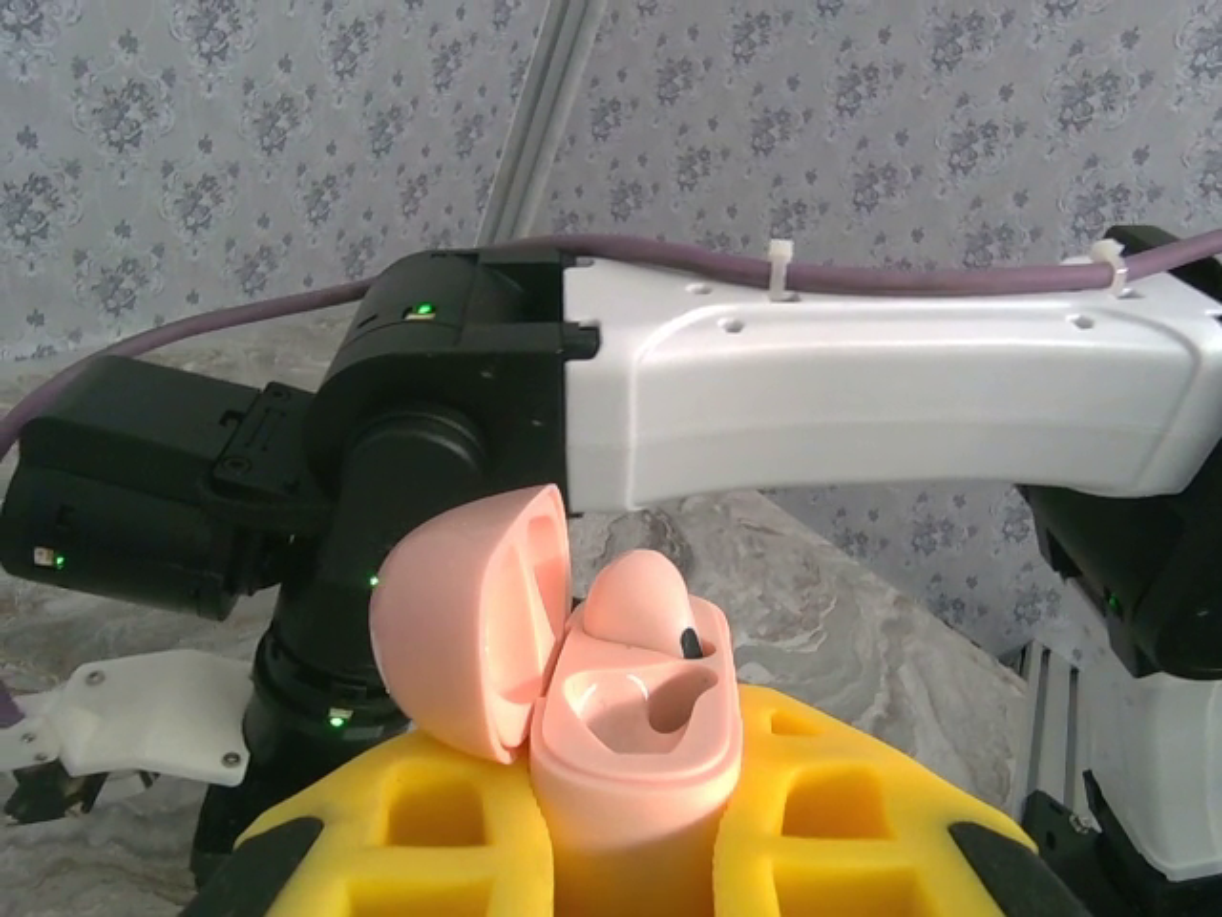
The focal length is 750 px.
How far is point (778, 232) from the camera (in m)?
0.751
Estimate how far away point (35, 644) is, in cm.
36.8
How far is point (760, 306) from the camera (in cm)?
19.5
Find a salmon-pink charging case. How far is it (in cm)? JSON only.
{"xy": [625, 725], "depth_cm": 7.7}
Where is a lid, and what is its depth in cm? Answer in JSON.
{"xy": [468, 606], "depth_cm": 6.5}
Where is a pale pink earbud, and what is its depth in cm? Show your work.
Position in the image: (638, 606)
Opposite edges: (590, 587), (690, 609)
Size in the image = sqrt((690 - 590)^2 + (609 - 587)^2) = 102 px
Physical size ≈ 1.2 cm
Depth = focal length * physical size / size in the image = 750 * 1.2 / 102 = 8.8 cm
